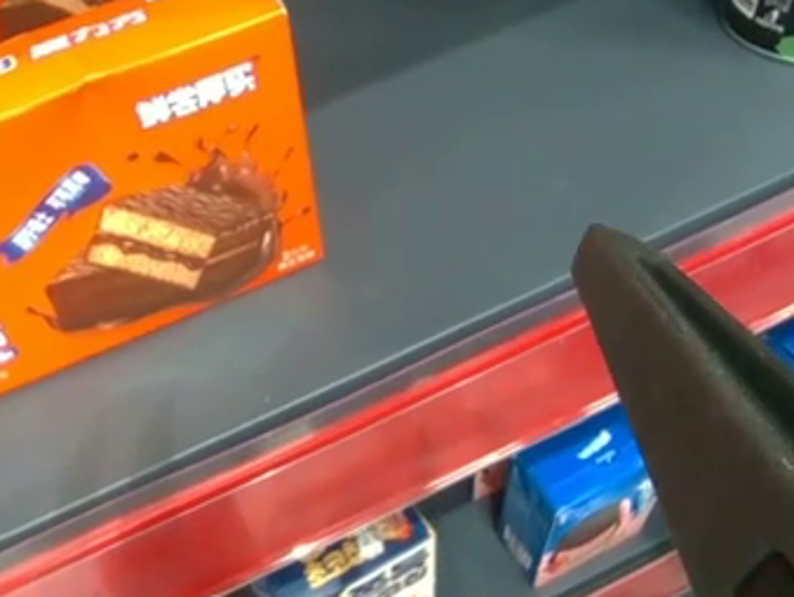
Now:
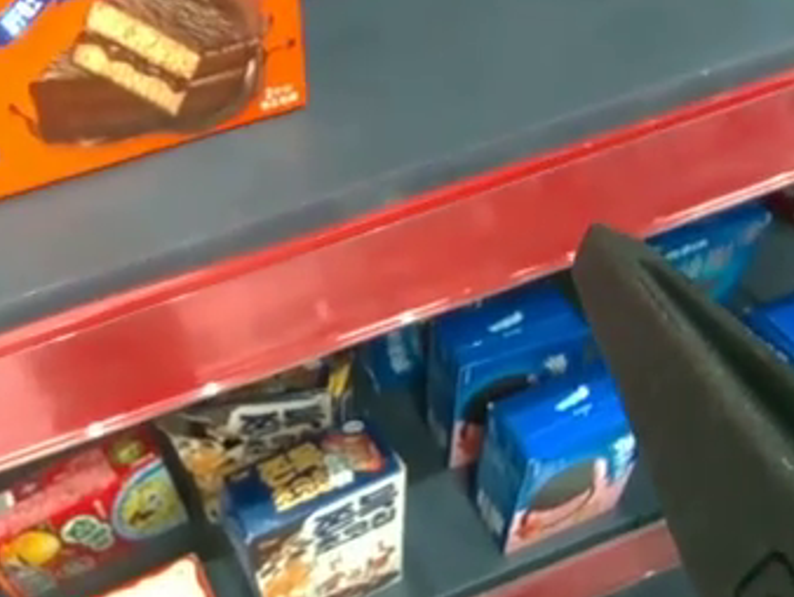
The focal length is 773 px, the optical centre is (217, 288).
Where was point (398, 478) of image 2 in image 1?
[428, 543]
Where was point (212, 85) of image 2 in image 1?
[229, 259]
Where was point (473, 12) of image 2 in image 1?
[484, 130]
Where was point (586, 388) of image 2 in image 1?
[607, 433]
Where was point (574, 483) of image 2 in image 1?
[600, 521]
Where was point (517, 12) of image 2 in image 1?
[530, 129]
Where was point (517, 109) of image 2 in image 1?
[540, 257]
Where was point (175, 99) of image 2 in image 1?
[192, 276]
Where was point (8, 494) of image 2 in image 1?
hidden
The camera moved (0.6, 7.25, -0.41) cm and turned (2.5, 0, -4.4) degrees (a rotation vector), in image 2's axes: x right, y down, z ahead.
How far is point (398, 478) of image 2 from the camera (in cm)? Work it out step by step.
In image 1: (428, 543)
Lens distortion: small
Corrected for the turn = (428, 543) rotated by (-2.5, 0, 4.4) degrees = (410, 597)
Shift in y = 597 - 478 = 119 px
Pixels from centre = 597 - 288 = 309 px
Depth = (focal length × move down - pixels from centre × move ahead) / shift = (773 × 7.25 - 309 × (-0.41)) / 119 = (5604.25 - (-126.69)) / 119 = 5730.94 / 119 = 48.2 cm
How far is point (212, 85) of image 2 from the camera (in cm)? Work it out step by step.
In image 1: (229, 259)
Lens distortion: small
Corrected for the turn = (229, 259) rotated by (-2.5, 0, 4.4) degrees = (230, 294)
Shift in y = 294 - 85 = 209 px
Pixels from centre = 294 - 288 = 6 px
Depth = (focal length × move down - pixels from centre × move ahead) / shift = (773 × 7.25 - 6 × (-0.41)) / 209 = (5604.25 - (-2.46)) / 209 = 5606.71 / 209 = 26.8 cm
